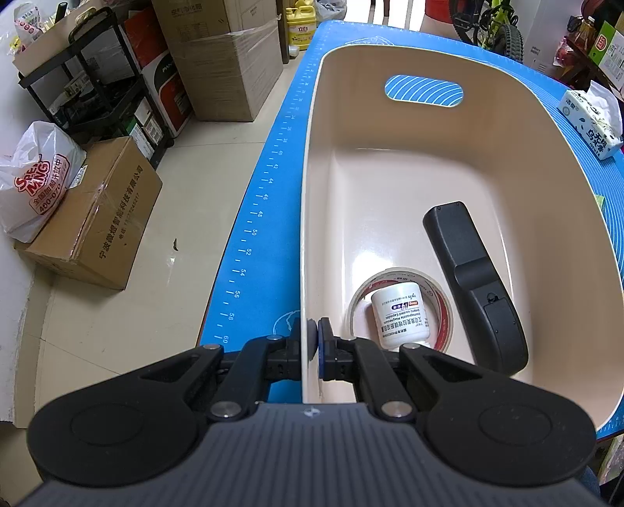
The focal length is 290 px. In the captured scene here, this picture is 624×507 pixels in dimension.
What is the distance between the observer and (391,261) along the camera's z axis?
24.3 cm

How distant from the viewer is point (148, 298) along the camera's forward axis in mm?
725

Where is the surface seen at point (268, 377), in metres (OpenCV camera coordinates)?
(-0.016, 0.043, 0.094)

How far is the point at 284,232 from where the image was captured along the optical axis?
10.22 inches

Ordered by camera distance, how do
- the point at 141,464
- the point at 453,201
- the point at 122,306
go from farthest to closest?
the point at 122,306 > the point at 453,201 > the point at 141,464

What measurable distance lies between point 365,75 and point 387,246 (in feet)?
0.51

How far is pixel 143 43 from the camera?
1.976ft

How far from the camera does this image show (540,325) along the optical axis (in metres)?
0.19

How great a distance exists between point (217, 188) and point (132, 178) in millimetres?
274

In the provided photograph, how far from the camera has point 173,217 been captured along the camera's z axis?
0.83m

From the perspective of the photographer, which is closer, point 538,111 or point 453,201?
point 538,111

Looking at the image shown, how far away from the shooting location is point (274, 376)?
9.6 cm

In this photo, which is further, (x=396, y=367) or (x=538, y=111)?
(x=538, y=111)

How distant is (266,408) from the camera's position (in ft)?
0.19

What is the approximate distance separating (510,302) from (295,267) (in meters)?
0.19

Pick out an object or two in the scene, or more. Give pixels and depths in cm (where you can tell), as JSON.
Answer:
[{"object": "white pill bottle", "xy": [401, 316], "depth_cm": 18.8}, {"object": "blue mat", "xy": [257, 218], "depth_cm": 26.7}, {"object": "cream plastic bin", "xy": [308, 202]}, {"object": "black remote", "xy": [474, 280], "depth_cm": 21.5}]

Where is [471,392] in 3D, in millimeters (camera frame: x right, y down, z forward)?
(38, 34, 58)

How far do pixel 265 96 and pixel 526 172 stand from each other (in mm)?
1059
